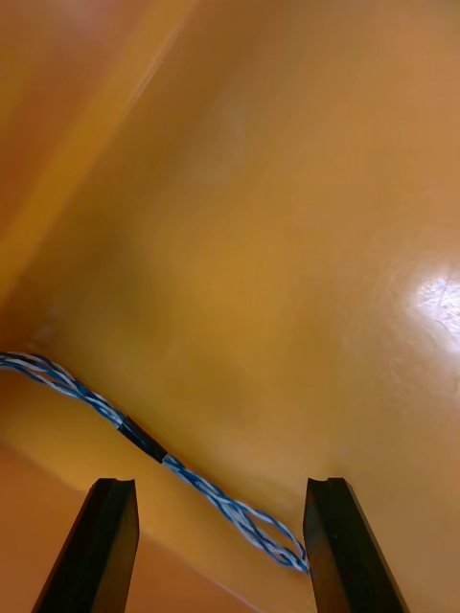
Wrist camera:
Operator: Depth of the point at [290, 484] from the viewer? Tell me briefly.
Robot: Maybe 14.0cm.
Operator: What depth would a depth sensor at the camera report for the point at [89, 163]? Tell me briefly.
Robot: About 11.5cm.
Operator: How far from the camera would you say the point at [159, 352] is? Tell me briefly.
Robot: It's roughly 13.0cm from the lens.
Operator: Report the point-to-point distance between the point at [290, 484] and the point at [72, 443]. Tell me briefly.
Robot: Straight line: 8.3cm.
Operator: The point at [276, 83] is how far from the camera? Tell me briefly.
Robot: It's about 10.9cm away.
